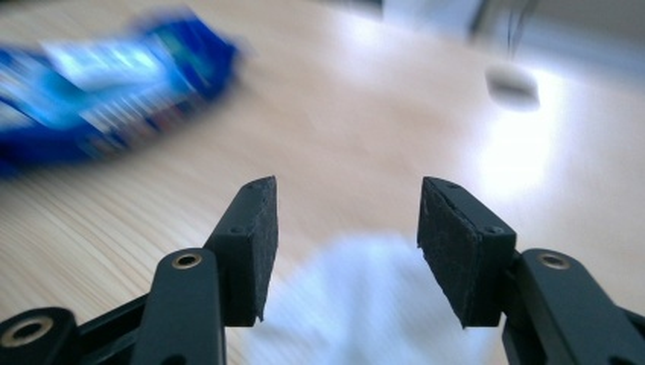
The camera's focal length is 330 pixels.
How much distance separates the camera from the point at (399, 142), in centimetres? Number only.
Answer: 26.2
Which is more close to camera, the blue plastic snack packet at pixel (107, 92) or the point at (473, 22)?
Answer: blue plastic snack packet at pixel (107, 92)
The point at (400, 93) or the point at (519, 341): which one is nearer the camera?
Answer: point at (519, 341)
